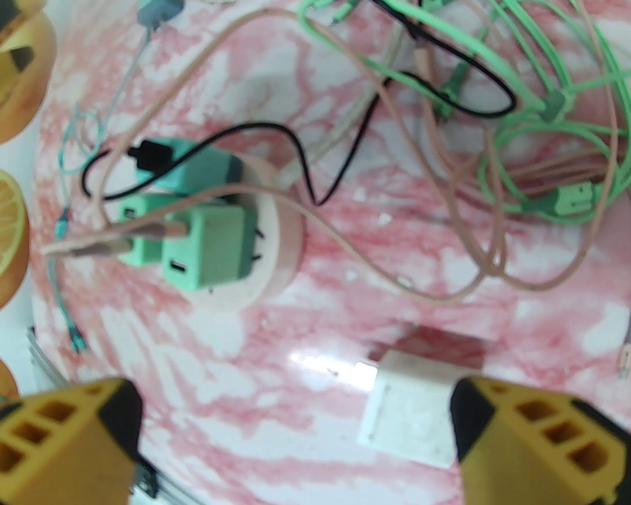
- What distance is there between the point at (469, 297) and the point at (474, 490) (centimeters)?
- My estimate is 11.6 cm.
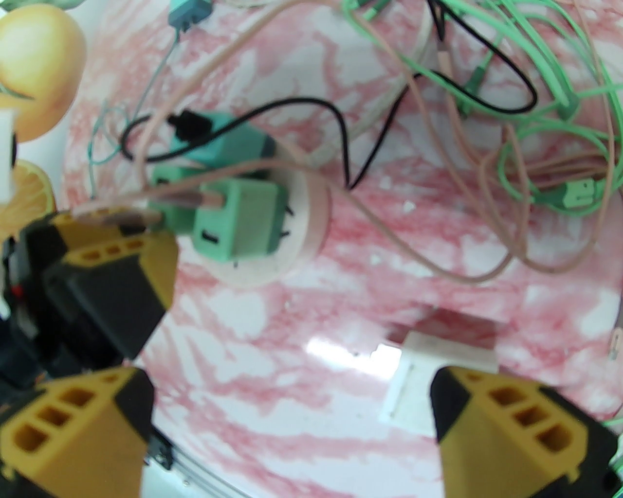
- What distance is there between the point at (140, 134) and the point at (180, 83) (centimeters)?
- My estimate is 7.5 cm.
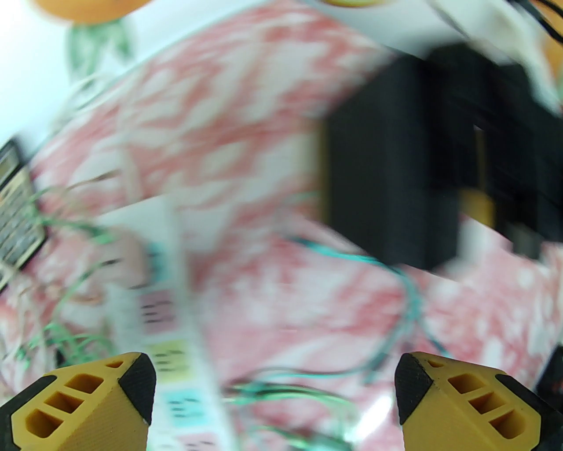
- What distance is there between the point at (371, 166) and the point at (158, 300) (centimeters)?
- My estimate is 20.8 cm.
